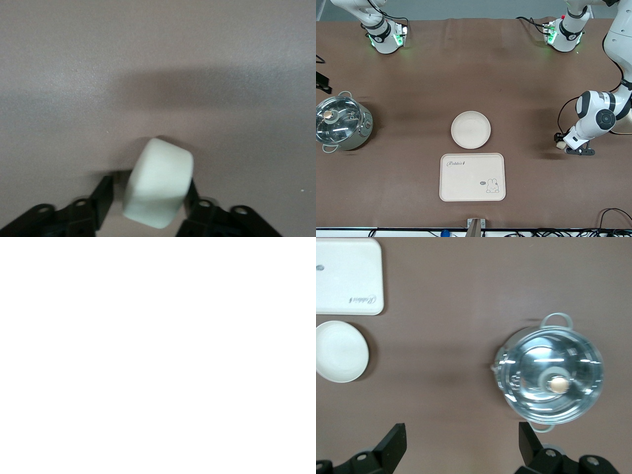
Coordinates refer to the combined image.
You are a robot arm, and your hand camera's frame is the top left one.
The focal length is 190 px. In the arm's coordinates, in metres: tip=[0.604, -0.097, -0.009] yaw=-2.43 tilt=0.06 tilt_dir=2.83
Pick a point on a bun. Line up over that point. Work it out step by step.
Bun: at (158, 183)
Going straight down, the gripper lands at: (147, 192)
Gap right in the image: about 0.009 m
Gap up in the image: about 0.028 m
Image right, in the arm's axes = (cos(yaw), sin(yaw)) = (cos(-2.43), sin(-2.43)) = (-0.757, -0.653)
Image up, in the arm's axes = (-sin(yaw), cos(yaw)) = (0.653, -0.757)
Move = gap right * image right + gap up * image up = 0.009 * (-0.757, -0.653) + 0.028 * (0.653, -0.757) = (0.011, -0.027) m
Goal = tip + move = (0.604, -0.097) + (0.011, -0.027) = (0.615, -0.124) m
Distance to move = sqrt(0.011^2 + (-0.027)^2) = 0.029 m
Lined up to begin with (within 0.02 m)? 0.029 >= 0.02, so no
